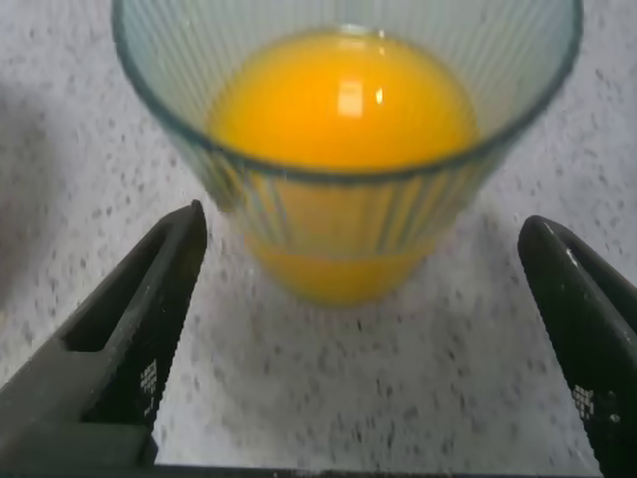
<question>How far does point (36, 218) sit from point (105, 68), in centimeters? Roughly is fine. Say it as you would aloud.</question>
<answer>Eight centimetres</answer>
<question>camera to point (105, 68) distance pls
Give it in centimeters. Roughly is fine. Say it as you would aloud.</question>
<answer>Twenty-one centimetres</answer>
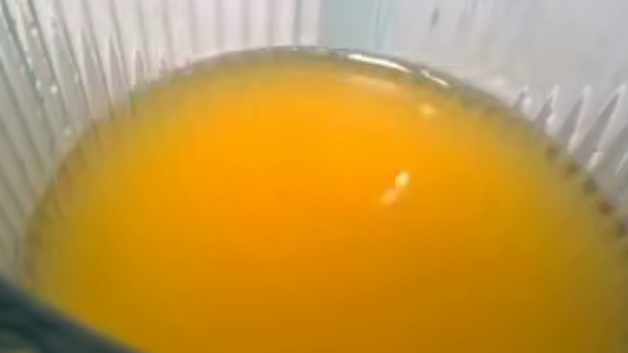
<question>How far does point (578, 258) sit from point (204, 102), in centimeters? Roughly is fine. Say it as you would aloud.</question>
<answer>Eight centimetres</answer>
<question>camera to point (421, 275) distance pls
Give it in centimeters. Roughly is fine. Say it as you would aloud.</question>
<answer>Thirteen centimetres</answer>
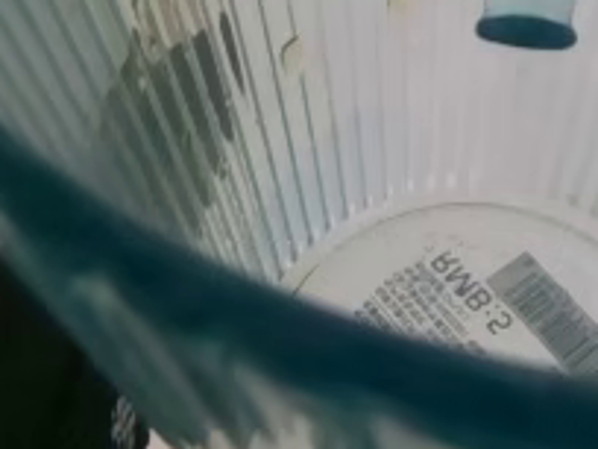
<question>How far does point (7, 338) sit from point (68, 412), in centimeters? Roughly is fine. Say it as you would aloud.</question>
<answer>One centimetre</answer>
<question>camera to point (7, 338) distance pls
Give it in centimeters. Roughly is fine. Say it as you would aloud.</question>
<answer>Nine centimetres</answer>
